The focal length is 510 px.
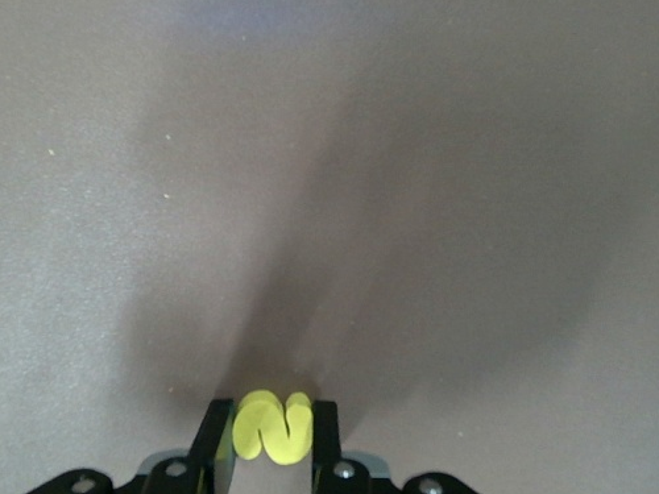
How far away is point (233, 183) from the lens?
0.147 m

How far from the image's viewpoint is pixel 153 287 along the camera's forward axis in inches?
5.84

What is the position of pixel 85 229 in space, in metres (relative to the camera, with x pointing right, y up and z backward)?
(-0.070, 0.005, -0.144)

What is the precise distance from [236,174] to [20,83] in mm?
64

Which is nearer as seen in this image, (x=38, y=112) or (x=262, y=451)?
(x=38, y=112)

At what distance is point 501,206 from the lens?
15.8 centimetres

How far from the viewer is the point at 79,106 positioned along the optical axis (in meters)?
0.139

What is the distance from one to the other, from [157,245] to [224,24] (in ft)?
0.215

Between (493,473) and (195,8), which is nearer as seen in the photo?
(195,8)

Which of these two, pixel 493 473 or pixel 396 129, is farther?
pixel 493 473

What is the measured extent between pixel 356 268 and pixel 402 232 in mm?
18

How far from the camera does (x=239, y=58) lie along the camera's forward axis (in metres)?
0.142

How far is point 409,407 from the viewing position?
16.4 cm

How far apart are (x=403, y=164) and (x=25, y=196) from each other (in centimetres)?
10.9

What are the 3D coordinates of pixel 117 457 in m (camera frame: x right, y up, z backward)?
(-0.065, -0.065, -0.154)

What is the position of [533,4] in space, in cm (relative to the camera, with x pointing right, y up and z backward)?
(6.0, 7.1, -15.1)

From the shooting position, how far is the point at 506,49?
15.2 cm

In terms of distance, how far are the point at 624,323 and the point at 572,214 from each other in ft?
0.136

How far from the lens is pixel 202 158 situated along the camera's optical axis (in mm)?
145

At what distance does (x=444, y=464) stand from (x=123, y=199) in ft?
0.431

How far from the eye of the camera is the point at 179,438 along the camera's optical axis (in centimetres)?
15.6
